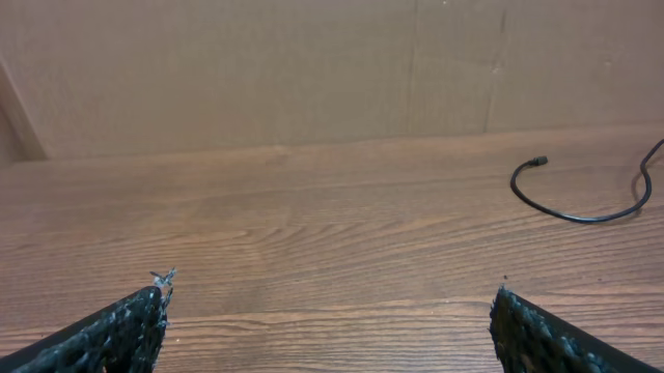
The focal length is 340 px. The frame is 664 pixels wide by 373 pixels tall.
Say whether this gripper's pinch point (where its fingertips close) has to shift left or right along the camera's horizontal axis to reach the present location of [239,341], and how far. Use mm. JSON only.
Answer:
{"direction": "left", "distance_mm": 76}

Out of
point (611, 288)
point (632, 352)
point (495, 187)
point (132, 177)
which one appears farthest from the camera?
point (132, 177)

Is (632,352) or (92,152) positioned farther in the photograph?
(92,152)

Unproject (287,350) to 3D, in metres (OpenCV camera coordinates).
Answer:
(-0.036, 0.130, 0.266)

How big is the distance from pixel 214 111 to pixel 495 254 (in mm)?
491

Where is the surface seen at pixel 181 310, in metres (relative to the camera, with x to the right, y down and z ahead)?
(-0.139, 0.112, 0.305)

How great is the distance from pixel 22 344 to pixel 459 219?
17.31 inches

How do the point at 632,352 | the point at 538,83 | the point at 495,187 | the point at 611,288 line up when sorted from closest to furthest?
the point at 632,352 < the point at 611,288 < the point at 495,187 < the point at 538,83

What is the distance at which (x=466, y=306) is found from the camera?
293 millimetres

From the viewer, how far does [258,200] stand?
45.9cm

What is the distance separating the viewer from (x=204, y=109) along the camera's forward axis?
0.588 m

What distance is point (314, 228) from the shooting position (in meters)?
0.399

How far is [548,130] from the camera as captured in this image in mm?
612

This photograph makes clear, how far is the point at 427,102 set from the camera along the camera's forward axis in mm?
597

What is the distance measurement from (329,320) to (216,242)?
17.1 cm

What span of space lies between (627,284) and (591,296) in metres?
0.042

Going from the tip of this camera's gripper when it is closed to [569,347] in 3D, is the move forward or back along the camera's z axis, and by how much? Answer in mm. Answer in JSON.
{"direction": "back", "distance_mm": 30}

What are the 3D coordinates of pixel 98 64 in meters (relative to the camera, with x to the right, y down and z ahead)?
(-0.384, -0.200, 0.545)

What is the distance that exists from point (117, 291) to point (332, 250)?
217 mm

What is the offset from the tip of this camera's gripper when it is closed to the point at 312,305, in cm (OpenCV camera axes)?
(-1.7, 7.3, 20.8)

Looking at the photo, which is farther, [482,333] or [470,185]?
[470,185]

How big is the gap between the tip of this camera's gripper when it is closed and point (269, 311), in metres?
0.226

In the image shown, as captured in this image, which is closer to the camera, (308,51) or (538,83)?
(308,51)

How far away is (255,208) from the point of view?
0.442m

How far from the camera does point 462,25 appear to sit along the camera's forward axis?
538 mm

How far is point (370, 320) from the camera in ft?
0.937

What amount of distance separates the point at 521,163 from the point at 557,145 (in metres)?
0.100
